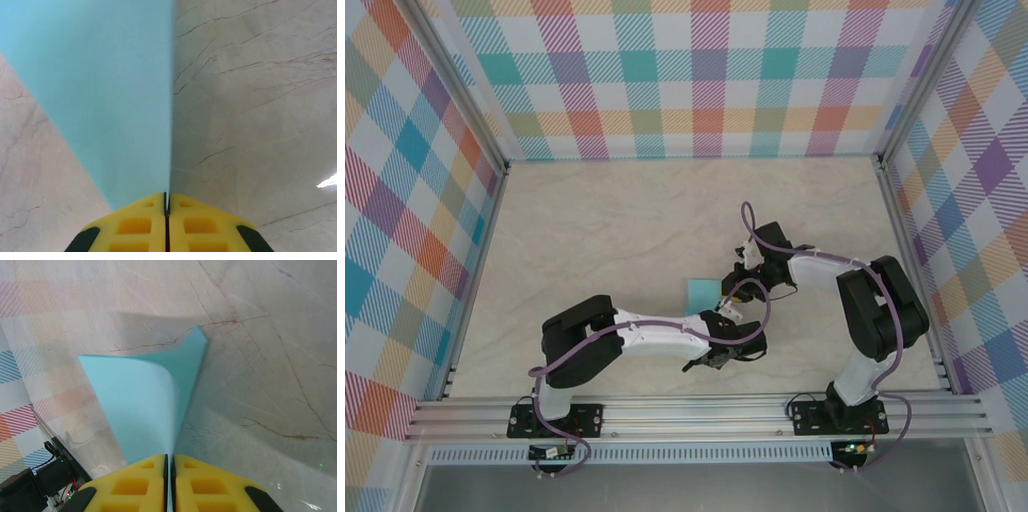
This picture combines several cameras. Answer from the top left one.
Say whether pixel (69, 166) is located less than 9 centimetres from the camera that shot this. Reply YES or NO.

NO

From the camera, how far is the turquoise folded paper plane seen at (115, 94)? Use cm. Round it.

11 centimetres

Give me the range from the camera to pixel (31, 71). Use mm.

131 millimetres

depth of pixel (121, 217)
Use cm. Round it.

7 centimetres

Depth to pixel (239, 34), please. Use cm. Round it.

9 centimetres

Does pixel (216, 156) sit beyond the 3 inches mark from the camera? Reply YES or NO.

YES

